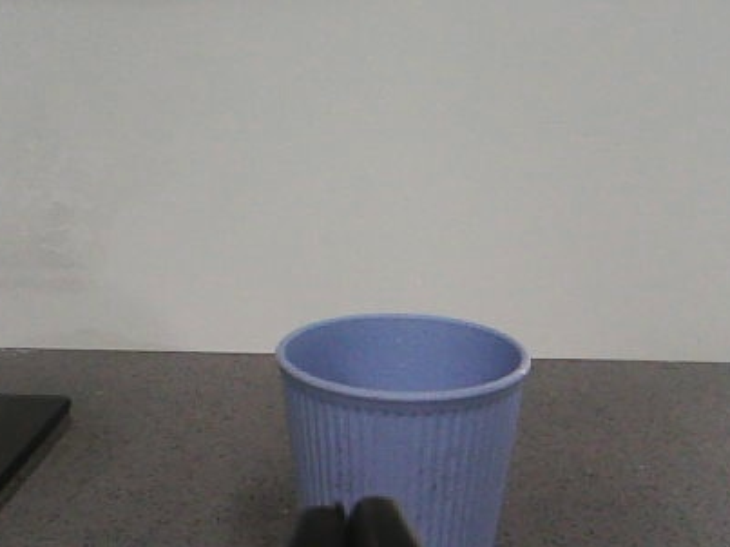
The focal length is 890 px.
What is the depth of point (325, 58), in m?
0.55
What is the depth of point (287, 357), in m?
0.29
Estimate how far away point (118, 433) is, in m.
0.48
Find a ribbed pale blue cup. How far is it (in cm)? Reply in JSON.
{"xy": [399, 399], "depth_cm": 25.2}
